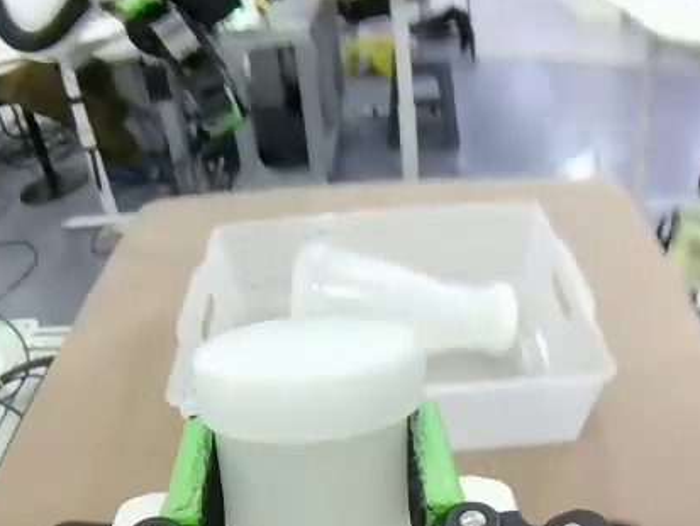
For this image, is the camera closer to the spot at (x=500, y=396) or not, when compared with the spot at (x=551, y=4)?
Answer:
Yes.
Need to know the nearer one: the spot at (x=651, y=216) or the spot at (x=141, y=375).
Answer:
The spot at (x=141, y=375).
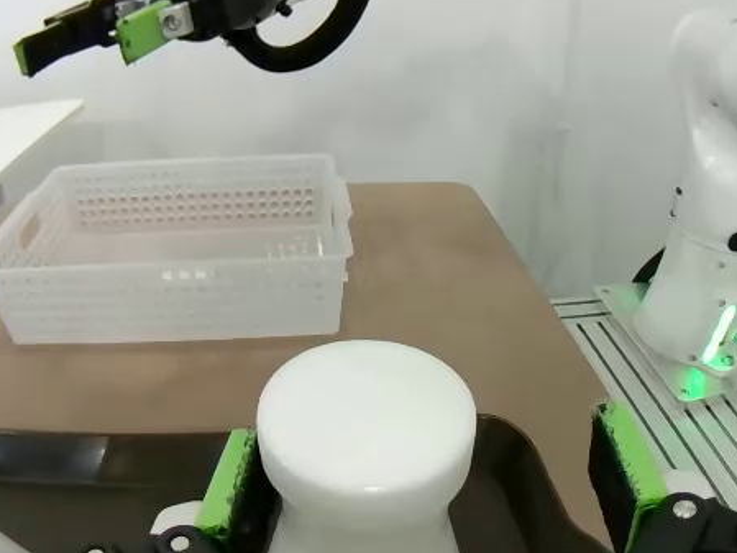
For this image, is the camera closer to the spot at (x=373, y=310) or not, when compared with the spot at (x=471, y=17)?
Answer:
Yes.
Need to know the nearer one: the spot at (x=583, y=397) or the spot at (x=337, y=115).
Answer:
The spot at (x=583, y=397).
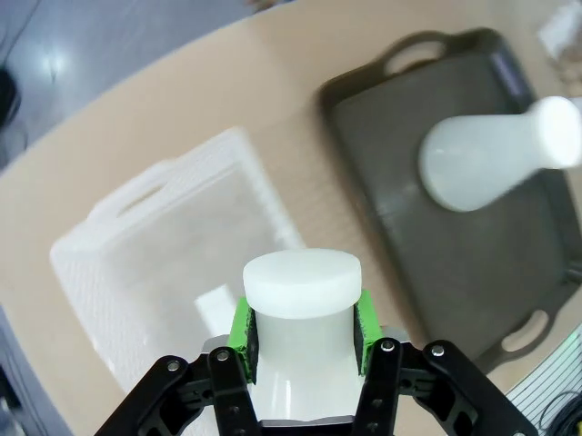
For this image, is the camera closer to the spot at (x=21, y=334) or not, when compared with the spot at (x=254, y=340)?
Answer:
No.
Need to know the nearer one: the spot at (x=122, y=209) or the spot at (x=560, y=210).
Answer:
The spot at (x=122, y=209).
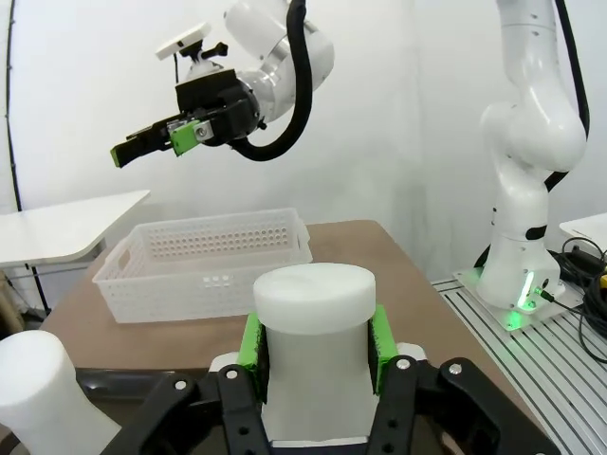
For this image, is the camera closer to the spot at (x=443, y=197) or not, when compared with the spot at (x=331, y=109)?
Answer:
No.
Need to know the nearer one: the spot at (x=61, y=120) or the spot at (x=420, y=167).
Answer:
The spot at (x=61, y=120).
